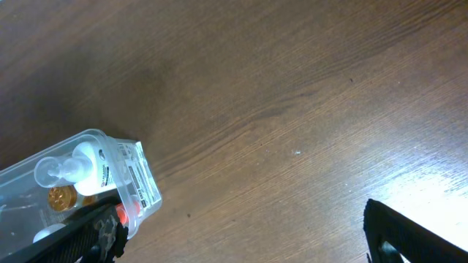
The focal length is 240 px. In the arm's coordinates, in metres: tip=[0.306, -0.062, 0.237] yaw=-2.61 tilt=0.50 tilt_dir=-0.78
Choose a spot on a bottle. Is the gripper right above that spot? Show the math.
Bottle: at (80, 170)
Going straight down, the gripper lands at: (256, 164)
Error right in the picture ≈ -0.185 m
Error up in the picture ≈ -0.001 m
Picture right, in the arm's axes = (cos(yaw), sin(yaw)) = (cos(-2.61), sin(-2.61)) = (-0.862, -0.507)
Picture up, in the arm's axes = (-sin(yaw), cos(yaw)) = (0.507, -0.862)
Move = error right · picture right + error up · picture up = -0.185 · (-0.862, -0.507) + (-0.001) · (0.507, -0.862) = (0.159, 0.095) m
New position = tip + move = (0.306, -0.062) + (0.159, 0.095) = (0.465, 0.033) m
Length of the move = √(0.159² + 0.095²) = 0.185 m
Lined up (within 0.02 m)? 0.185 ≥ 0.02, so no
